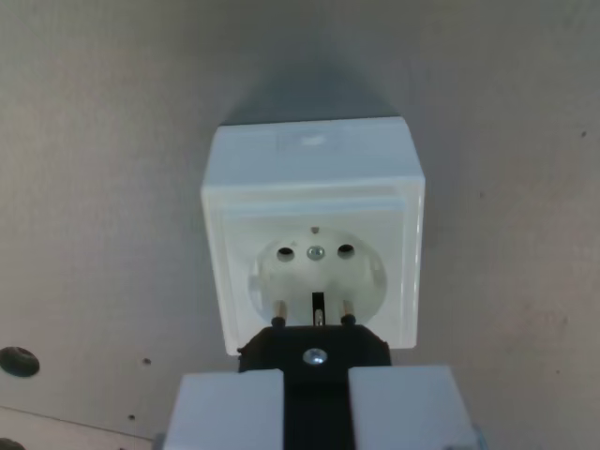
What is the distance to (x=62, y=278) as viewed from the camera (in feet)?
0.738

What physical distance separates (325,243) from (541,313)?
0.111m

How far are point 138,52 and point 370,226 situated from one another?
93mm

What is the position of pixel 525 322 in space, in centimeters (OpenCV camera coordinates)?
(9.2, 3.9, 23.6)

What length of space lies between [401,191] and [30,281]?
0.155 m

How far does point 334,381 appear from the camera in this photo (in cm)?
11.6

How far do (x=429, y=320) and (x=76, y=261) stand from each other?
14.3cm

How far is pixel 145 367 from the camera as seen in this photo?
0.817 feet

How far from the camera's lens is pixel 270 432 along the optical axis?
0.102 m

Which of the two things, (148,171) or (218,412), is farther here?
(148,171)

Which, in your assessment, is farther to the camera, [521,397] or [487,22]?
[521,397]

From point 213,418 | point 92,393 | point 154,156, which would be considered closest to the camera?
point 213,418

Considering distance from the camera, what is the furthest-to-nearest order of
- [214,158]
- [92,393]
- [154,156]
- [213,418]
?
[92,393] → [154,156] → [214,158] → [213,418]

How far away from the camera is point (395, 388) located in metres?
0.111

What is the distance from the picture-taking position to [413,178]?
0.153 metres

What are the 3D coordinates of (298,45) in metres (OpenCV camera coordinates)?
(-0.001, -0.058, 0.179)

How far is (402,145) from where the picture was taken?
170mm

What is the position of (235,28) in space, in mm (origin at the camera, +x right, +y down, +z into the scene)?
(-21, -62, 177)

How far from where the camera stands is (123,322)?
9.29 inches

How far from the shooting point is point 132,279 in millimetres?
225

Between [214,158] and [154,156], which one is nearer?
[214,158]

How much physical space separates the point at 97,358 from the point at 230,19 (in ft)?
0.508
